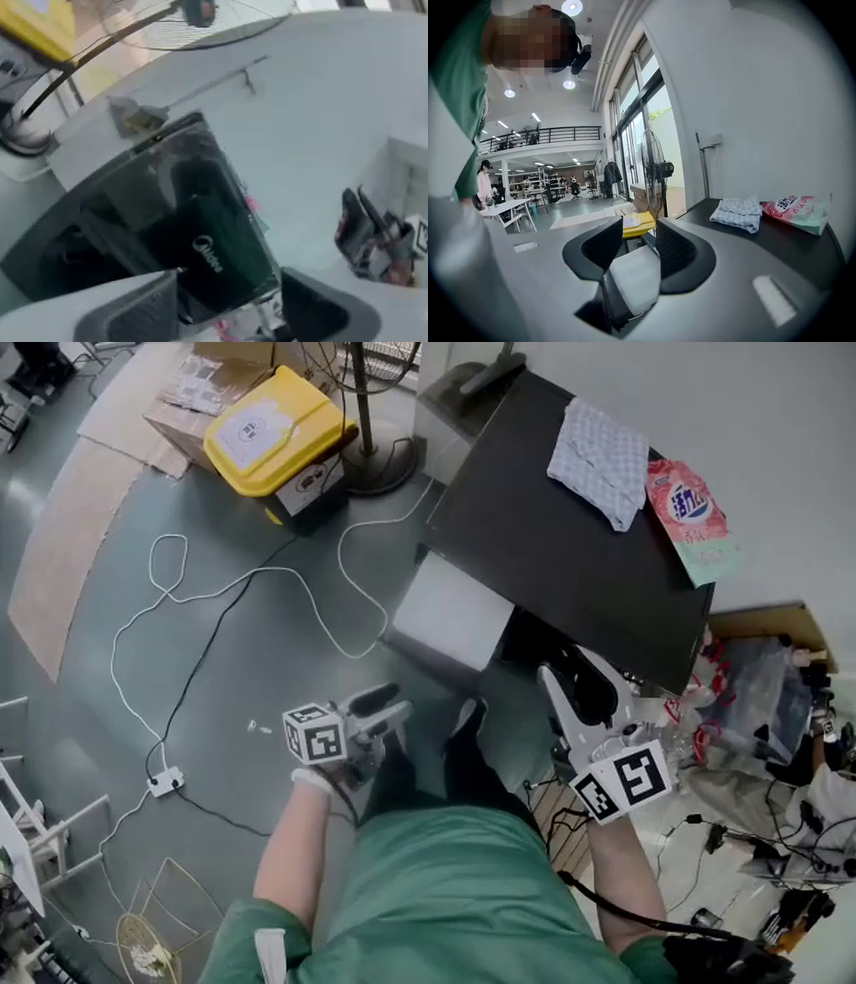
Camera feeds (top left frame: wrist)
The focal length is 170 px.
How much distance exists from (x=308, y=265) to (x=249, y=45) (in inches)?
82.00

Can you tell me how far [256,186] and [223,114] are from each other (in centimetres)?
53.0

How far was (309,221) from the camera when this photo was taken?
1370 mm

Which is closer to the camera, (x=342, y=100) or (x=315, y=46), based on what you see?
(x=315, y=46)

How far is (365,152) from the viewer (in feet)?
3.921

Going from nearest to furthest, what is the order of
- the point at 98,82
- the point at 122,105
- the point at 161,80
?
the point at 122,105
the point at 161,80
the point at 98,82

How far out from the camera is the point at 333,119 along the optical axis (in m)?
1.068

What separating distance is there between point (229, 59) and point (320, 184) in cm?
111.4

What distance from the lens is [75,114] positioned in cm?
81.9

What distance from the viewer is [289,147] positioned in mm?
1108

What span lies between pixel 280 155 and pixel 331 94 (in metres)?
0.564

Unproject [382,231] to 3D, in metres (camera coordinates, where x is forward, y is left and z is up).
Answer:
(0.209, -0.282, -0.098)

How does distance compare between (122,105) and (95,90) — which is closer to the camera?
(122,105)

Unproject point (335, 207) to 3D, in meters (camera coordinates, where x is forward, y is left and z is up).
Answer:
(1.356, -1.094, -0.319)

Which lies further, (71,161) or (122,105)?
(71,161)

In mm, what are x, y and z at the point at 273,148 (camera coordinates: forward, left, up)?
(1101, -388, 151)

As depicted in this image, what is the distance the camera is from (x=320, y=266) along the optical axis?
166.7cm

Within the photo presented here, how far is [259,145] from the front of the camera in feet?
3.552

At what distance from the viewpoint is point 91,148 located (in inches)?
35.79

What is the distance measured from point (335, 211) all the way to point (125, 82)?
1884 millimetres

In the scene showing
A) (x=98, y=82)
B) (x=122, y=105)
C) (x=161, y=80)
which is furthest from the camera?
(x=98, y=82)

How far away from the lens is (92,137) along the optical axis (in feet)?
2.922

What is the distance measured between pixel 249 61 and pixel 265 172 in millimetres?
700
